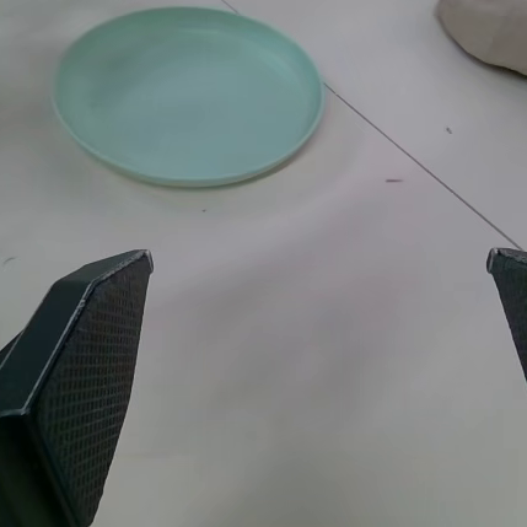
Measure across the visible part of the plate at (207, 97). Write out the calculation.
True size ≈ 19.3 cm
Opposite edges: (54, 97), (323, 97)
Size in the image = 323 - 54 = 269 px
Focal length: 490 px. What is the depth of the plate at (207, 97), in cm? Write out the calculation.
Depth = focal length * true size / size in the image = 490 * 19.3 / 269 = 35.2 cm
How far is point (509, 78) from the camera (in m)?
0.43
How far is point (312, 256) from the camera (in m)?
0.30
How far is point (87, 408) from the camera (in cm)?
6.9
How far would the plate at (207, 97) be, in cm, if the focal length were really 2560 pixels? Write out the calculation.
Depth = focal length * true size / size in the image = 2560 * 19.3 / 269 = 183.7 cm
